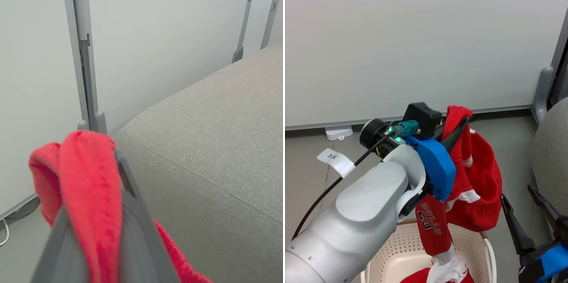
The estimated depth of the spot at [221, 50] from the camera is 52 inches.
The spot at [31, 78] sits 24 inches from the camera.
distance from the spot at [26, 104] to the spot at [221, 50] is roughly 41 inches
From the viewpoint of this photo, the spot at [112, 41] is 30 inches away.
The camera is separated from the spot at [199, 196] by 18 inches.
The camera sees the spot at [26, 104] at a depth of 25 inches.
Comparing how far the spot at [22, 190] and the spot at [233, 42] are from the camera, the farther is the spot at [233, 42].
